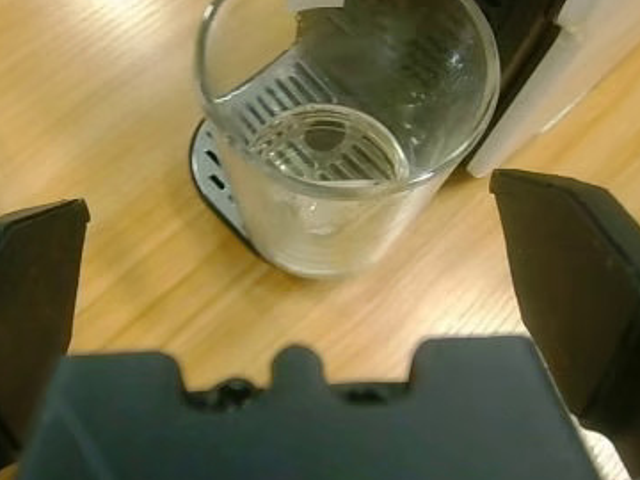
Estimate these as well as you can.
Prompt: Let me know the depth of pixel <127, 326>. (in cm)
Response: 20.5 cm

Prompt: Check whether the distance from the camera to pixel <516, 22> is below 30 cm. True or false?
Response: true

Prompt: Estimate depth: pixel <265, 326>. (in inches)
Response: 8.3 in

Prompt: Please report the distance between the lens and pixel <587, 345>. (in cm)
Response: 8.8 cm

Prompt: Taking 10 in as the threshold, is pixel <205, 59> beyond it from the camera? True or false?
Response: false

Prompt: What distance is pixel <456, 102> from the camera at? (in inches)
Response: 5.6 in

